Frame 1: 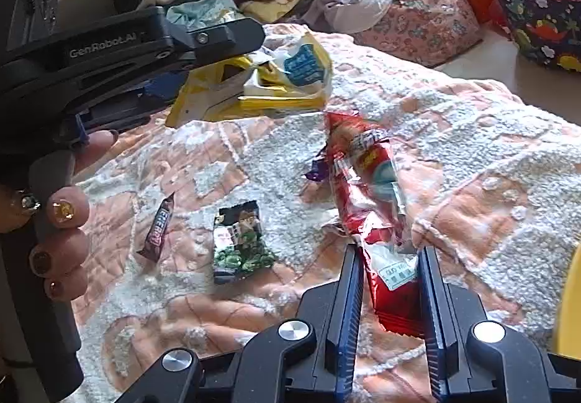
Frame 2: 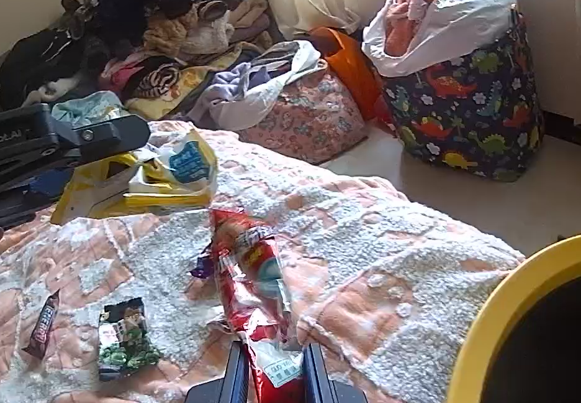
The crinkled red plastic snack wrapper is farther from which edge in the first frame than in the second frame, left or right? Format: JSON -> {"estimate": "left"}
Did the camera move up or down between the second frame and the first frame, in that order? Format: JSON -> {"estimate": "down"}
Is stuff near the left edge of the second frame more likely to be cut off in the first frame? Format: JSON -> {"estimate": "no"}
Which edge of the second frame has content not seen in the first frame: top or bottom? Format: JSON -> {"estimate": "top"}
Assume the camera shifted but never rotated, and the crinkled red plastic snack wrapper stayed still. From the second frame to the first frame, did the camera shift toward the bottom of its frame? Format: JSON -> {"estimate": "yes"}
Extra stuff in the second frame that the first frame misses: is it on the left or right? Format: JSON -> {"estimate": "right"}
